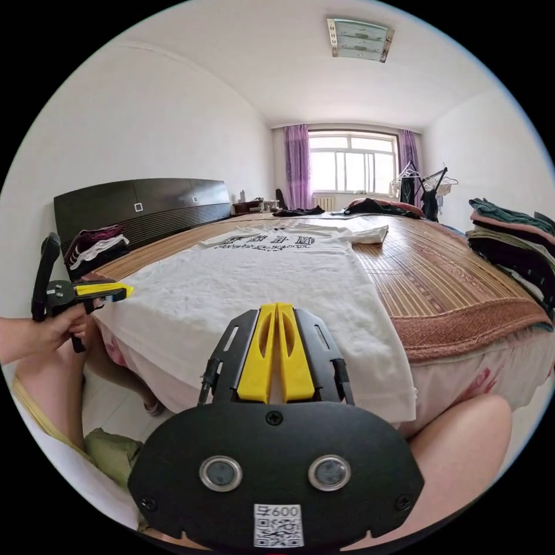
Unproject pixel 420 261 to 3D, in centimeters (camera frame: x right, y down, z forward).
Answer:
(37.4, -4.7, 33.8)

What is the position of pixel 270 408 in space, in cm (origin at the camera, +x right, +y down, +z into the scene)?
(-0.2, 4.4, 4.5)

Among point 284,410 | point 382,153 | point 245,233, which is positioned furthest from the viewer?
point 382,153

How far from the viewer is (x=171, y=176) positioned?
5.223 feet

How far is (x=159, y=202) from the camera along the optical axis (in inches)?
57.68

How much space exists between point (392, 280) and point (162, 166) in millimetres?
2370

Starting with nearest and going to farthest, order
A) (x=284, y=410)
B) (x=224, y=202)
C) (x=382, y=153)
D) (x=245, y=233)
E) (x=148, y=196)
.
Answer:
(x=284, y=410) < (x=245, y=233) < (x=148, y=196) < (x=224, y=202) < (x=382, y=153)

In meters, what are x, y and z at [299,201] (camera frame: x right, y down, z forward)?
(0.710, -2.418, 4.955)

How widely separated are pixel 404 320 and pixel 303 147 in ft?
18.691

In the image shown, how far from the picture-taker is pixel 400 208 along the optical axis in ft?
4.329

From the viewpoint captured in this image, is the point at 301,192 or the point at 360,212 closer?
the point at 360,212

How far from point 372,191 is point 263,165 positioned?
3.547 metres

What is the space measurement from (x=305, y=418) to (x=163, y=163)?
2.413 m

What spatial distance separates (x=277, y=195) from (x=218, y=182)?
3.120 m

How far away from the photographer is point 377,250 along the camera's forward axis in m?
0.453

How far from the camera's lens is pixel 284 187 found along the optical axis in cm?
492.9

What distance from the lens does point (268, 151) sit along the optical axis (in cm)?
411.4

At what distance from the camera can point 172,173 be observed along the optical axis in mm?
1589

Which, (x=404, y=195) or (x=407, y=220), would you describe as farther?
(x=404, y=195)

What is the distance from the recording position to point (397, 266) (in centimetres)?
32.8

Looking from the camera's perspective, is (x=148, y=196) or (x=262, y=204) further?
(x=262, y=204)

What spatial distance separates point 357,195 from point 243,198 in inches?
146.63

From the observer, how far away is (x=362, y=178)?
4.441 metres
